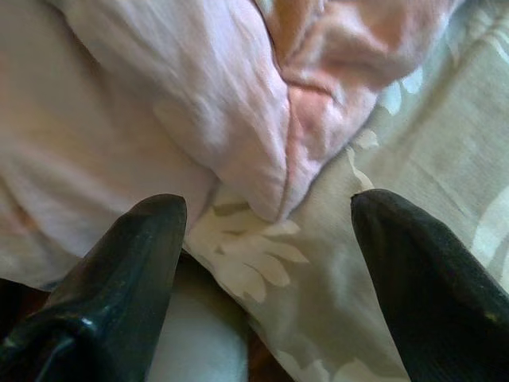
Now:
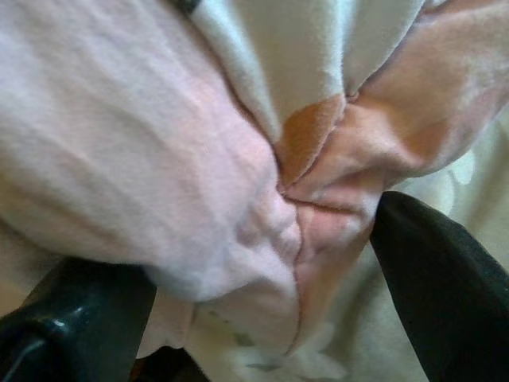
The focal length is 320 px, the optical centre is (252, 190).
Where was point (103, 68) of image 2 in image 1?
out of view
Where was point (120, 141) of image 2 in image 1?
out of view
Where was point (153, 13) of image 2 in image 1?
out of view
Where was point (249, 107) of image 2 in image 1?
out of view
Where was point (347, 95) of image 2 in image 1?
out of view
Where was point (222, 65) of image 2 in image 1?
out of view
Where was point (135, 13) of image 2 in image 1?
out of view
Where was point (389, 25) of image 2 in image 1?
out of view
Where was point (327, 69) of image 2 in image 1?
out of view
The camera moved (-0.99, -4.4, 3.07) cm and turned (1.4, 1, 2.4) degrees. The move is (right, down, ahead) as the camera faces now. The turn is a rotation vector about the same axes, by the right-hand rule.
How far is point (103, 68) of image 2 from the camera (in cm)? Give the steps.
Match in image 1: out of view, so can't triangulate
Depth by eye ≈ 5.2 cm
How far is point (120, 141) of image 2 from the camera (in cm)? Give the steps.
Match in image 1: out of view, so can't triangulate
Depth by eye ≈ 5.3 cm
